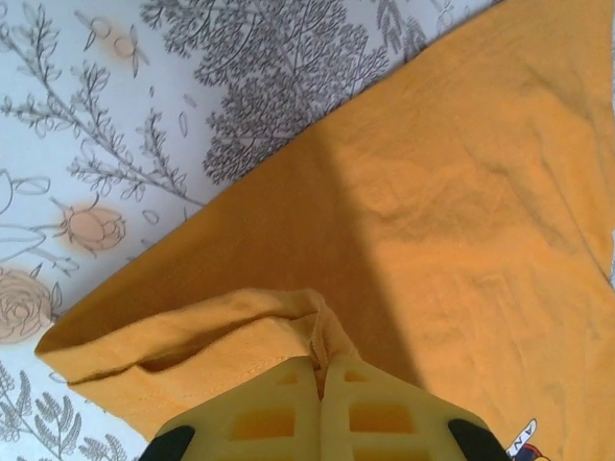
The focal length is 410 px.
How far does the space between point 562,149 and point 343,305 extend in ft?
0.68

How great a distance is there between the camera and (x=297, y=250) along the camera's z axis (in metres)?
0.20

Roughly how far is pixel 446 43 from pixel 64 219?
0.670 feet

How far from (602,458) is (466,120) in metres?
0.45

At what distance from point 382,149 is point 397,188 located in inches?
0.91

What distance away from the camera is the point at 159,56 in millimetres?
152

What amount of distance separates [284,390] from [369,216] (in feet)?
0.48

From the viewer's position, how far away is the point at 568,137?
0.29 metres

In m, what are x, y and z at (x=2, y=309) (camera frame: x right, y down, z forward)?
(-0.108, 0.028, 0.144)

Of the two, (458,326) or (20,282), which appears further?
(458,326)

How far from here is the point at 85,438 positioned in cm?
16.8

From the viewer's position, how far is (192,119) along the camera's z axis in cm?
16.3

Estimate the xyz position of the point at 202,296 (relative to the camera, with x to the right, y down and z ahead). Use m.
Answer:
(-0.045, 0.028, 0.173)

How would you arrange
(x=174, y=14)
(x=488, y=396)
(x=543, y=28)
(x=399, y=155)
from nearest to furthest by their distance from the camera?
(x=174, y=14) < (x=399, y=155) < (x=543, y=28) < (x=488, y=396)

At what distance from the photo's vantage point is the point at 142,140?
0.509ft

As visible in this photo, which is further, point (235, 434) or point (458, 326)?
point (458, 326)

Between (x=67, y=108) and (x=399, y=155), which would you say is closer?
(x=67, y=108)

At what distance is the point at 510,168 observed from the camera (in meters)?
0.27

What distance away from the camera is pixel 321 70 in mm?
186

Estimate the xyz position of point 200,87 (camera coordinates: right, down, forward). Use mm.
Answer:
(-42, -57, 161)

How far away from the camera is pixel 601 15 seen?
0.29 meters

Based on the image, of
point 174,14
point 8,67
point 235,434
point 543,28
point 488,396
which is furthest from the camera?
point 488,396

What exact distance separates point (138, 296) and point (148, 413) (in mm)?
47
